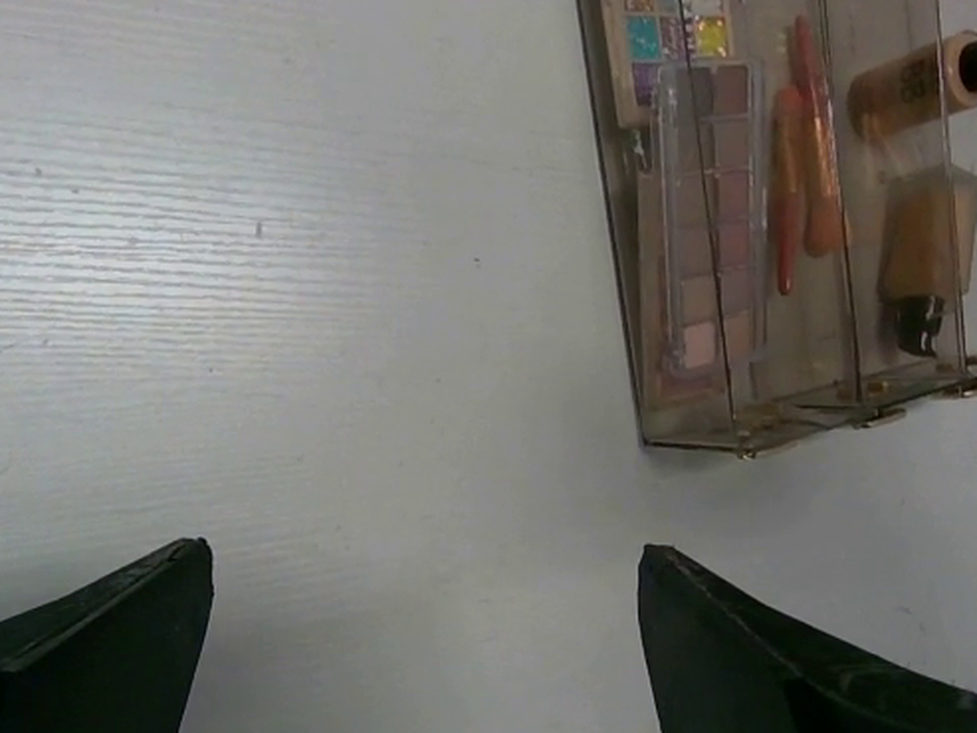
**Question:** I need to line up with the bottle at pixel [892, 98]. How far sideways? Measure in mm. Use signs: + is right.
**Answer:** 233

**Question:** In the left-right direction, how far is the multicoloured palette at pixel [654, 26] from the fingers? Measure in mm. Count right as positive.
**Answer:** 92

**Question:** Give the along-axis distance from the fingertip plane to the bottle at pixel [892, 98]. Measure in mm.
**Answer:** 322

**Question:** if the hand moves 110 mm straight ahead, does it still fall short of the multicoloured palette at pixel [654, 26]
**Answer:** yes

